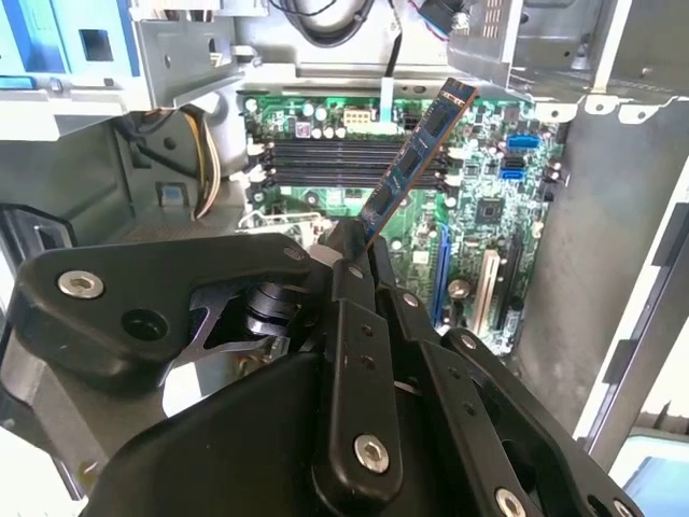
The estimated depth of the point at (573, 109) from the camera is 17.8cm.
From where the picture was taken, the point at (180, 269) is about 8.5cm away.
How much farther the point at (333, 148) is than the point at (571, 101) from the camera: 14.5cm.
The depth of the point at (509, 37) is 17.6cm.
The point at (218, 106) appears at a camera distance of 32.7cm.
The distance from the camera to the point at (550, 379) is 34.7cm.
